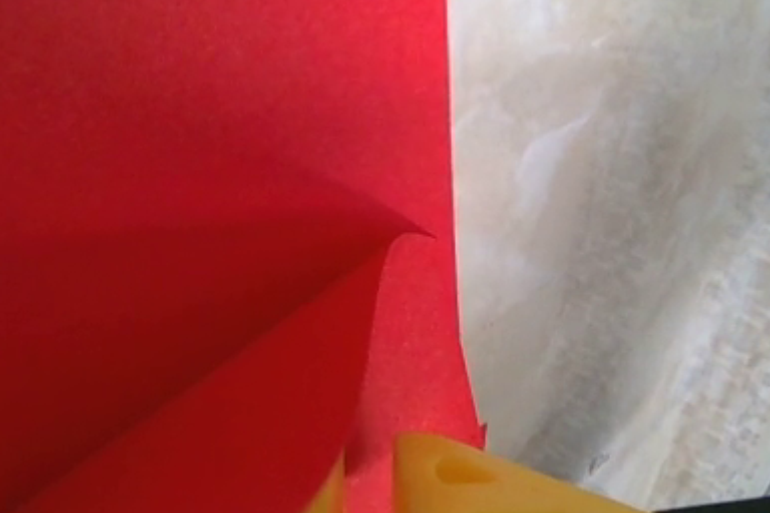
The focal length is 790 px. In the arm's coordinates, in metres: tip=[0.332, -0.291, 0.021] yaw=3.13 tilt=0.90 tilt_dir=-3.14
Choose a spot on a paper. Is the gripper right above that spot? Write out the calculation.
Paper: at (75, 55)
Where the gripper would land: (352, 458)
Gap right in the picture ~ -0.025 m
Gap up in the picture ~ 0.055 m
Picture right, in the arm's axes = (cos(yaw), sin(yaw)) = (cos(3.13), sin(3.13)) = (-1.000, 0.012)
Picture up, in the arm's axes = (-sin(yaw), cos(yaw)) = (-0.012, -1.000)
Move = gap right * picture right + gap up * picture up = -0.025 * (-1.000, 0.012) + 0.055 * (-0.012, -1.000) = (0.024, -0.055) m
Target = tip + move = (0.332, -0.291) + (0.024, -0.055) = (0.356, -0.346) m
Distance to move = sqrt(0.024**2 + (-0.055)**2) = 0.060 m
Lined up (within 0.02 m)? 0.060 >= 0.02, so no
